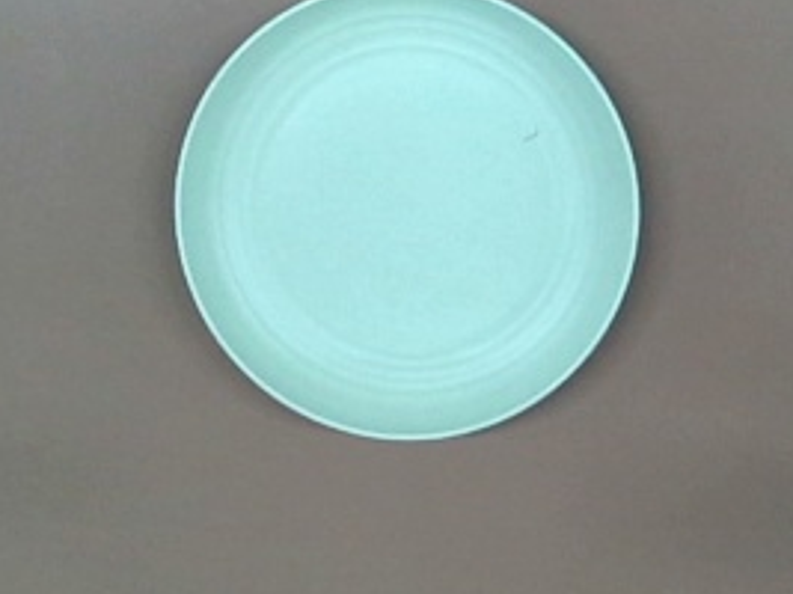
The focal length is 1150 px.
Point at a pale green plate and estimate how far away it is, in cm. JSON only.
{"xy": [414, 197], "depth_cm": 57.7}
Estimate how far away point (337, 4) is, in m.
0.558
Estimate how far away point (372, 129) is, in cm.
57.3
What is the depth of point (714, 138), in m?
0.568
